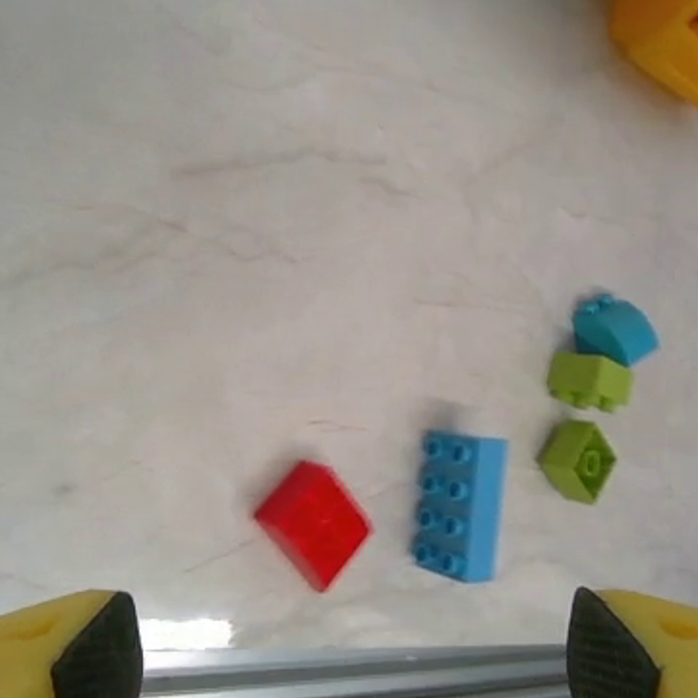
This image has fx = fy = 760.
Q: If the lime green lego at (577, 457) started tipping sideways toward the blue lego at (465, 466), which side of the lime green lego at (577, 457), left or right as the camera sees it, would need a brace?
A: left
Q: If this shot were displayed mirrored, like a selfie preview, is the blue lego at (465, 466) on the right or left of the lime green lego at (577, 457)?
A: right
